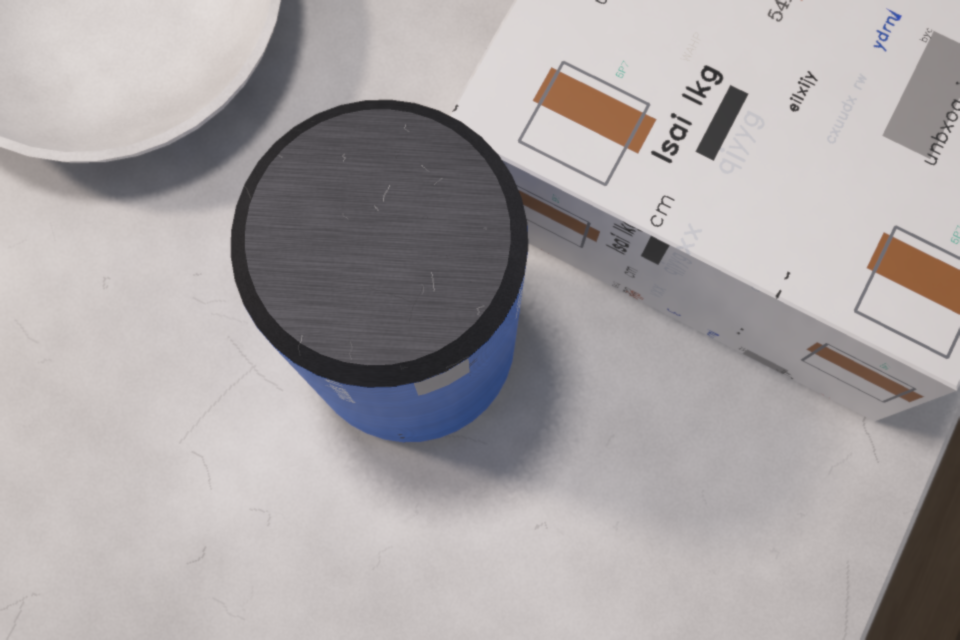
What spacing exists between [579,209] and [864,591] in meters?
0.15

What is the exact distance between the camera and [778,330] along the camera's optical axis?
33.2cm

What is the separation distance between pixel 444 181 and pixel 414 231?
13 millimetres

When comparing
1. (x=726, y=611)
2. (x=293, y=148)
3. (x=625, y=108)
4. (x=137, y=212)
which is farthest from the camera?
(x=137, y=212)

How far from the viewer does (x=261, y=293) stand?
25.2cm

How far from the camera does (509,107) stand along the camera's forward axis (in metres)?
0.32

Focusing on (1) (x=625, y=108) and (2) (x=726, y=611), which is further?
(2) (x=726, y=611)

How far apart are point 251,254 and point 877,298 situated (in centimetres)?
16.4

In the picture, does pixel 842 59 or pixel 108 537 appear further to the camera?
pixel 108 537

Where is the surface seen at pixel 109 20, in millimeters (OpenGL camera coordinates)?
(-125, 101, -392)

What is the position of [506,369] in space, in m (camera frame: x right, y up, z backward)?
(0.008, -0.015, -0.343)

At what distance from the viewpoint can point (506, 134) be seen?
317 millimetres

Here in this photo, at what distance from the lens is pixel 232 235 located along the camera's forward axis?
258mm

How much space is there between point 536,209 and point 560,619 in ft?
0.41

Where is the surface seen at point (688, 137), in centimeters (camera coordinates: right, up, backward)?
(5.7, 5.0, -31.7)

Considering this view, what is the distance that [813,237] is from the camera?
0.31 metres

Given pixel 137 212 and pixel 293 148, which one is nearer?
pixel 293 148

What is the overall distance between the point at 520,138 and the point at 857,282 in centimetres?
9.7

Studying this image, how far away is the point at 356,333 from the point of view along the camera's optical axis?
25.0cm

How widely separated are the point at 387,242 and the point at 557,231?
10.7 centimetres

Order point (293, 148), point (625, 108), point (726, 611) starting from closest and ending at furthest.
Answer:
point (293, 148) → point (625, 108) → point (726, 611)

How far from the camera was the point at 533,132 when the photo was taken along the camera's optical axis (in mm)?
317

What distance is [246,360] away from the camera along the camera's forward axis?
372 millimetres
